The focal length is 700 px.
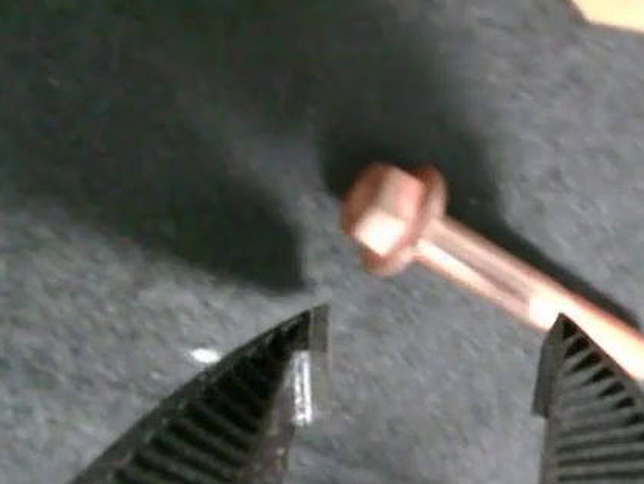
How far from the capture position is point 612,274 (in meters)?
0.136

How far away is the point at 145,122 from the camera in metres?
0.117

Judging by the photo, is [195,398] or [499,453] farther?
[499,453]

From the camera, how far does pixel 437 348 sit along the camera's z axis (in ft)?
0.436

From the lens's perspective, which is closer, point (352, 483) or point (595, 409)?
point (595, 409)

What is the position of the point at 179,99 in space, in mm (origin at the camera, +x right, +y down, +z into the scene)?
(-23, -23, 116)

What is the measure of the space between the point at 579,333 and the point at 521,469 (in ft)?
0.136

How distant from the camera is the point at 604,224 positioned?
0.436 feet

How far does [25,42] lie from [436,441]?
0.333 feet

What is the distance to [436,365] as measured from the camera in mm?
134

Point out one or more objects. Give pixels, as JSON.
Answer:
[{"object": "copper bolt", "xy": [482, 271]}]

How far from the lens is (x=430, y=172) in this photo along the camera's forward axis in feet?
0.402

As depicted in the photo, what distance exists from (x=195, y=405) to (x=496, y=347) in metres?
0.063

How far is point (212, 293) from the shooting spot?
0.419 feet

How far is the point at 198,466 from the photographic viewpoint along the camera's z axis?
9.0cm

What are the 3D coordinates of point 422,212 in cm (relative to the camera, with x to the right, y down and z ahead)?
(1.7, -0.5, 11.8)

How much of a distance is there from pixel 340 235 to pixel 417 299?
0.019m

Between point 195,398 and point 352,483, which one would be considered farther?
point 352,483
